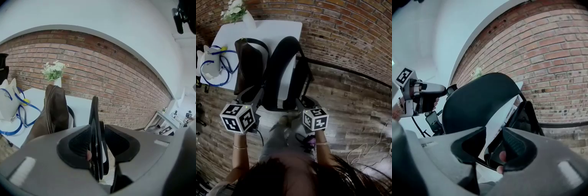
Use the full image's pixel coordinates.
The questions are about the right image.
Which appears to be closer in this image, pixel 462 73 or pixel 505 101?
pixel 505 101

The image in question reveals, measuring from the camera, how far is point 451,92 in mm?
997

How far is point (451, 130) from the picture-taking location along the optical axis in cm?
16.4

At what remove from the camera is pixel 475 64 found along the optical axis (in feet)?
2.489

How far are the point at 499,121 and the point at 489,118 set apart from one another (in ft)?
0.156

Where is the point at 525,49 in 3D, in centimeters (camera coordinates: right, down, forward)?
(28.8, -40.6, 34.1)

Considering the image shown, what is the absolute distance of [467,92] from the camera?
0.221 metres

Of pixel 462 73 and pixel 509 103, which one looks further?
pixel 462 73

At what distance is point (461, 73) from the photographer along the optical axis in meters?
1.106

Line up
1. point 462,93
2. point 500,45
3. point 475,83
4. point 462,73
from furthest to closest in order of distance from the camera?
point 462,73
point 500,45
point 475,83
point 462,93

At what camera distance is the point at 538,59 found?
32.3cm

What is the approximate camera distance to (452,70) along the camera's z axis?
99.5 centimetres

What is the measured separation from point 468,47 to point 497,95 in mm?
868

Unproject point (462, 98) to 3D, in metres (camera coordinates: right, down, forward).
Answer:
(-0.103, 0.002, 0.207)

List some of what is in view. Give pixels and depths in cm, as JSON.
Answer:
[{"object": "curved chair panel", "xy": [474, 103], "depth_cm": 22.4}]

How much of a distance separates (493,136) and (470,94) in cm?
18.2

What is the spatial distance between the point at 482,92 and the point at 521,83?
1.420ft

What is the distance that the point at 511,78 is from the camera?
57.3cm
